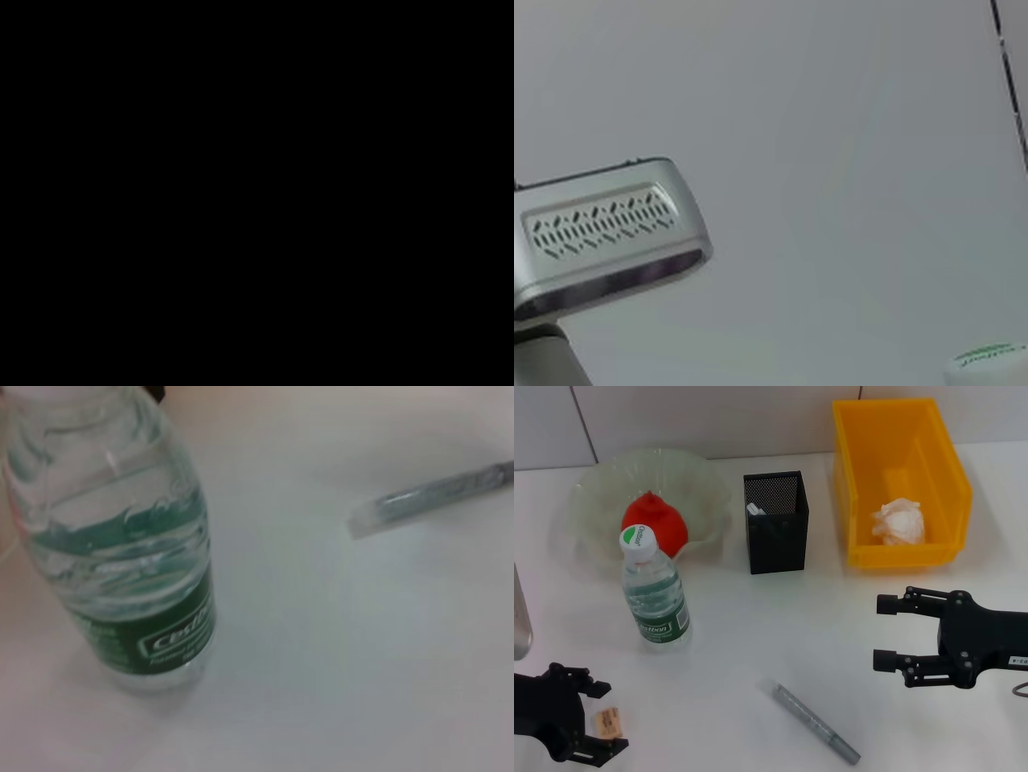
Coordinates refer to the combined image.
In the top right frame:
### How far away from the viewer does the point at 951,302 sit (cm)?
Approx. 97.0 centimeters.

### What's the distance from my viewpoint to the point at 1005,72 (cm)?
Approx. 98.1 centimeters.

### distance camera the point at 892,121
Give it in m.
Approx. 0.955 meters.

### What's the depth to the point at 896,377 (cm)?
Approx. 95.7 centimeters.

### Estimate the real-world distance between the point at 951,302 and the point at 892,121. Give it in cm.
Approx. 15.4 centimeters.

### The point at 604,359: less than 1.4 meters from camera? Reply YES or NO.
YES.

